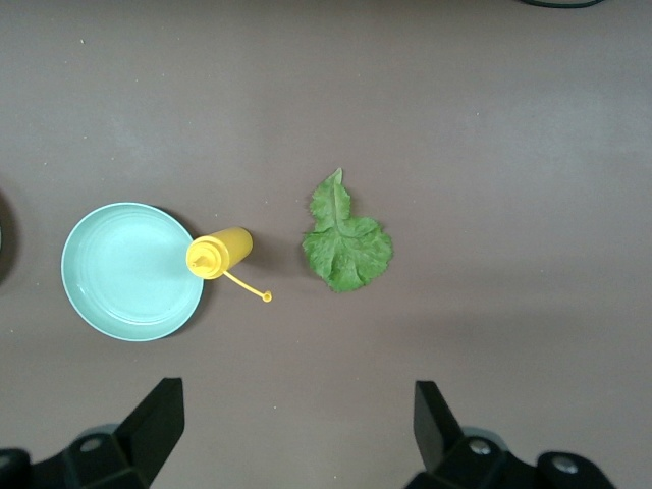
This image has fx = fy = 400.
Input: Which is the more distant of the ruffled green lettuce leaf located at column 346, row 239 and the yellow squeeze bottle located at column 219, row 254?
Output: When the ruffled green lettuce leaf located at column 346, row 239 and the yellow squeeze bottle located at column 219, row 254 are compared by camera distance, the farther is the ruffled green lettuce leaf.
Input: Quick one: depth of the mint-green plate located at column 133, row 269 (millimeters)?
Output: From where the picture was taken, the mint-green plate located at column 133, row 269 is about 564 millimeters away.
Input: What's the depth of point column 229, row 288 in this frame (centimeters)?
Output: The depth of point column 229, row 288 is 57.5 centimeters.
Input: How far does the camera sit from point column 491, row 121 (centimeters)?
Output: Point column 491, row 121 has a depth from the camera of 54.0 centimeters.
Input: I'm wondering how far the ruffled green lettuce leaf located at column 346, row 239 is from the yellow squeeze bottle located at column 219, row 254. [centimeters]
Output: The vector from the yellow squeeze bottle located at column 219, row 254 to the ruffled green lettuce leaf located at column 346, row 239 has a length of 19.7 centimeters.
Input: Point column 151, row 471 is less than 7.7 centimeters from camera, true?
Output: no
